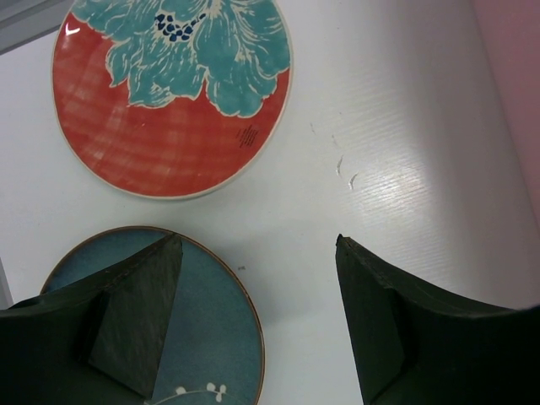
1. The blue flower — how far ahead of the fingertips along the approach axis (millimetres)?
214
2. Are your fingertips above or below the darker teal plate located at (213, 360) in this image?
above
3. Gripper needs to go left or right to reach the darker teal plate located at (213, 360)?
left
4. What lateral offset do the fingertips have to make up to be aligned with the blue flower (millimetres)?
left by 79
